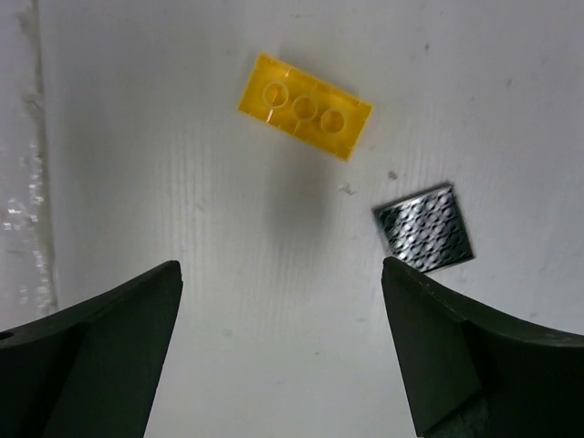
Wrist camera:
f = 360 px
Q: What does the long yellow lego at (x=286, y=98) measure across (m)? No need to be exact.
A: 0.03 meters
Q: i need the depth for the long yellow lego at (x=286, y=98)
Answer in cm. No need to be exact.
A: 18 centimeters
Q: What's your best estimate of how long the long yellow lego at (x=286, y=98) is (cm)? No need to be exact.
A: 6 centimeters
